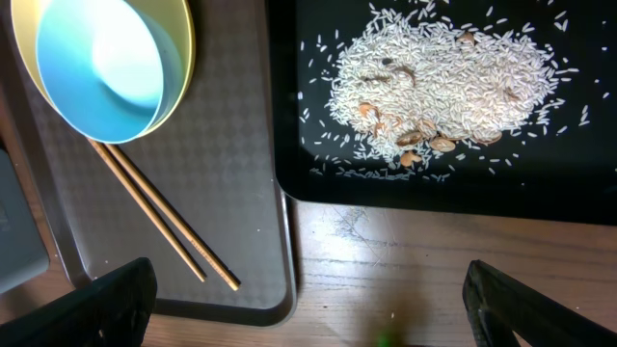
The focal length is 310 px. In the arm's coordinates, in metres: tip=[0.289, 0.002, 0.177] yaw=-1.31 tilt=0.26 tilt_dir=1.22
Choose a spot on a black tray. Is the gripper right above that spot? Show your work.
Black tray: at (557, 186)
Spot straight below the gripper: (352, 154)
Gap right in the picture ≈ 0.160 m
Gap up in the picture ≈ -0.016 m
Picture right, in the arm's axes = (cos(yaw), sin(yaw)) = (cos(-1.31), sin(-1.31)) = (0.258, -0.966)
Picture up, in the arm's axes = (-sin(yaw), cos(yaw)) = (0.966, 0.258)
Move = gap right × picture right + gap up × picture up = 0.160 × (0.258, -0.966) + (-0.016) × (0.966, 0.258) = (0.026, -0.159) m
New position = tip + move = (0.289, 0.002) + (0.026, -0.159) = (0.315, -0.157) m
Distance to move = √(0.026² + (-0.159)²) = 0.161 m
Lined up (within 0.02 m)? 0.161 ≥ 0.02, so no
